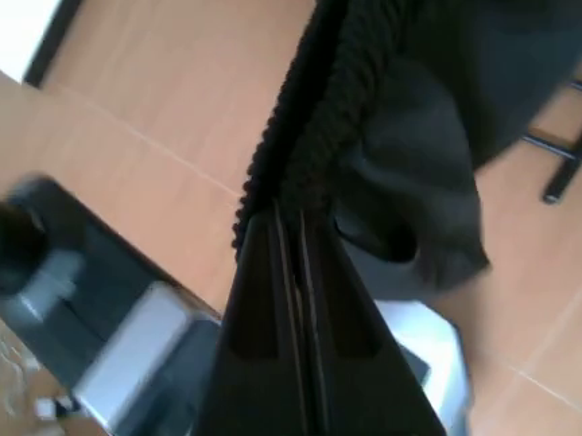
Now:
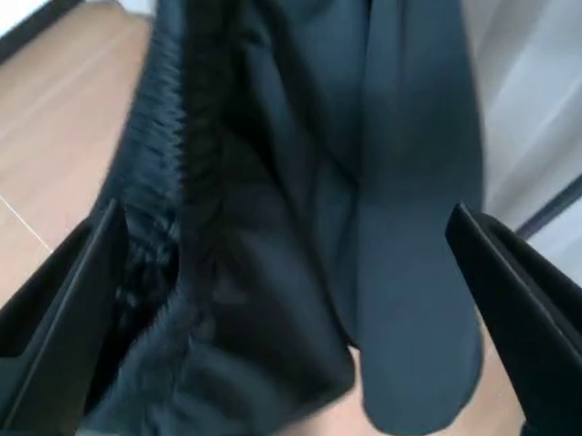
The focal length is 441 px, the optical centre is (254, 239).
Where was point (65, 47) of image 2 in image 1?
out of view
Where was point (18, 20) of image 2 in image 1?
out of view
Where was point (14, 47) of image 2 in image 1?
out of view
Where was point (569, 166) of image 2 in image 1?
out of view
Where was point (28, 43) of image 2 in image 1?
out of view
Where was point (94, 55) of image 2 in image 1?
out of view
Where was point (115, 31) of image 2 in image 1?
out of view
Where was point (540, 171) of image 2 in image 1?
out of view
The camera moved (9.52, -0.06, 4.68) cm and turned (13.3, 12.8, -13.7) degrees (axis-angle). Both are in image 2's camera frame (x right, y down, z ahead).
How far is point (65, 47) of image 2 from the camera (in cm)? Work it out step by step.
In image 1: out of view, so can't triangulate
Estimated depth ≈ 172.8 cm
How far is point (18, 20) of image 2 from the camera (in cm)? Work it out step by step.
In image 1: out of view, so can't triangulate
Estimated depth ≈ 166.9 cm
